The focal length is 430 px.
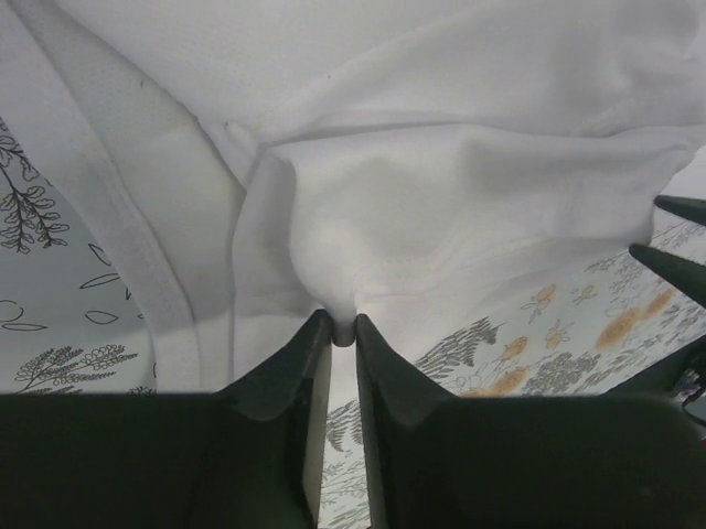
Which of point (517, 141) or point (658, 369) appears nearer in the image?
point (517, 141)

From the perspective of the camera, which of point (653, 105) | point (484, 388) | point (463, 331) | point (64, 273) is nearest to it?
point (64, 273)

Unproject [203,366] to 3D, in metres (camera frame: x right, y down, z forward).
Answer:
(-0.053, 0.037, 0.164)

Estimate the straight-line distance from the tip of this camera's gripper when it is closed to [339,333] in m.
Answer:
0.01

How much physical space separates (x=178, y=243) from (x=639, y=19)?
0.17m

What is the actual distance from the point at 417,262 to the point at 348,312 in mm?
35

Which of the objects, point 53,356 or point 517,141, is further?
point 517,141

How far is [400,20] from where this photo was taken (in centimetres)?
11.7

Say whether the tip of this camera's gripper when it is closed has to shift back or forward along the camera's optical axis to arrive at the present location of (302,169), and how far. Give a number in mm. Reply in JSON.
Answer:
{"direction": "back", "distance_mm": 25}

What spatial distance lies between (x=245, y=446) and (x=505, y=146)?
5.65 inches

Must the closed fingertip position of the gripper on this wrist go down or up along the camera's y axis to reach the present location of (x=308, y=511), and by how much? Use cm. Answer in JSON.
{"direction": "down", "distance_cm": 3.0}

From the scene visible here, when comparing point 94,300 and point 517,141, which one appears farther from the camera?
point 517,141

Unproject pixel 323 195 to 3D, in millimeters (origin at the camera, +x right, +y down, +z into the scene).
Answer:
(-6, -22, 134)

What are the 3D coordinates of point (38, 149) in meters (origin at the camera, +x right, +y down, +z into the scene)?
(-0.073, -0.028, 0.101)

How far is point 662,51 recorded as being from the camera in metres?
0.16

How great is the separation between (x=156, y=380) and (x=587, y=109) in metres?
0.19

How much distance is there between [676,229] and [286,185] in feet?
0.88

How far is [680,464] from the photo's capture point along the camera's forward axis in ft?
0.10

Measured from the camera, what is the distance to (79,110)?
0.330 feet

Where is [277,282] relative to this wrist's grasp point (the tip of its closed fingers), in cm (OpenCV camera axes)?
(-2.2, -1.3, 0.2)

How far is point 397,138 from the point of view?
5.36 inches

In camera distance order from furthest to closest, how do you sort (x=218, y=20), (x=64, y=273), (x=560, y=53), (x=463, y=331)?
1. (x=463, y=331)
2. (x=560, y=53)
3. (x=64, y=273)
4. (x=218, y=20)

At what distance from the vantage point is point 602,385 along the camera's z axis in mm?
391

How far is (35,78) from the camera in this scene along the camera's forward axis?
0.09 m

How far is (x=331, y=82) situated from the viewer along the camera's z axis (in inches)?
4.63

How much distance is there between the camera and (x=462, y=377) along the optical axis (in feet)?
0.86

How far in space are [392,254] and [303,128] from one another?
2.34 inches
